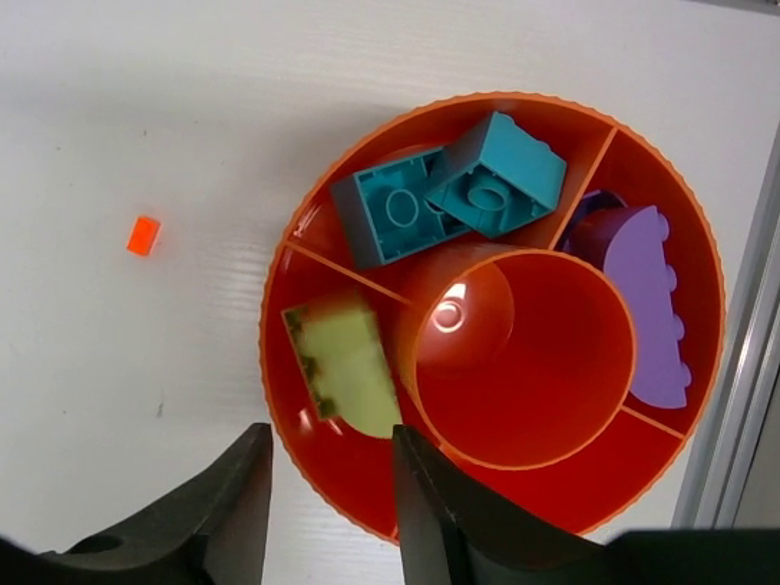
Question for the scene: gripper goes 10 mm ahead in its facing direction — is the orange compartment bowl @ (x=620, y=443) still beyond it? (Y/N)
Y

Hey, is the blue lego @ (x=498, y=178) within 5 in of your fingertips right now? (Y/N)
Y

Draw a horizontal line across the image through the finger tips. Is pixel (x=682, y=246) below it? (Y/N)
N

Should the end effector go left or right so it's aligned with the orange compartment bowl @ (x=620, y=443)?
right

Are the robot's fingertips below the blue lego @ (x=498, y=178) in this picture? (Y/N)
Y

